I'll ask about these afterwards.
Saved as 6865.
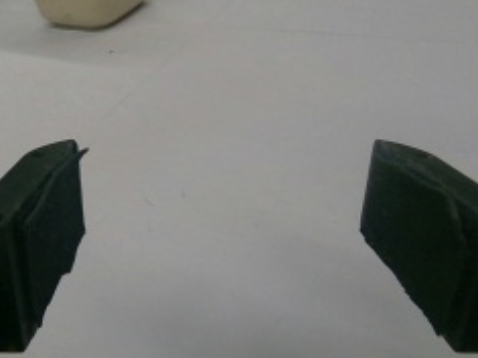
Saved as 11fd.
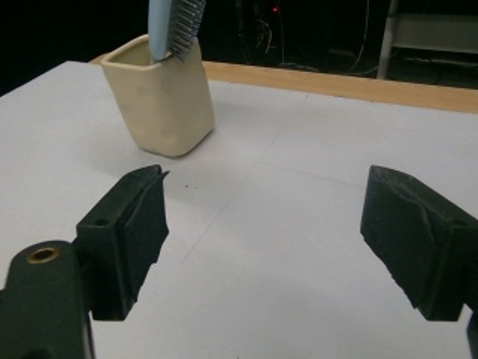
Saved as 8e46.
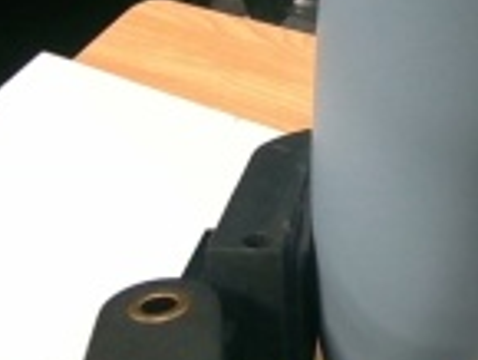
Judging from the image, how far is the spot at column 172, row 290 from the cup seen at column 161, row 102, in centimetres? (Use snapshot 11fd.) approx 17.1 cm
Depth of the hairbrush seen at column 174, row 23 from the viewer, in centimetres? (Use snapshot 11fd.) 26.4 cm or so.
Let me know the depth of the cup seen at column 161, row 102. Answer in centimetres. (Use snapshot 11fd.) Estimated at 30.8 cm.
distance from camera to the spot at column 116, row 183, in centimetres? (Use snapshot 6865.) Roughly 20.5 cm from the viewpoint.
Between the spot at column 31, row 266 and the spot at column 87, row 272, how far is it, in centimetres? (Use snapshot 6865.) 10.4 cm or so.
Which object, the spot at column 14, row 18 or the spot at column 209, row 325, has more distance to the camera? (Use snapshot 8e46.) Farther: the spot at column 14, row 18
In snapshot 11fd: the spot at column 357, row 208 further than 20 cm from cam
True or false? true
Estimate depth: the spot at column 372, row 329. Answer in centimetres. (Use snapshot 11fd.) Estimated at 20.3 cm.
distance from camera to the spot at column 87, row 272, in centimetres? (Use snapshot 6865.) It's about 16.7 cm away.
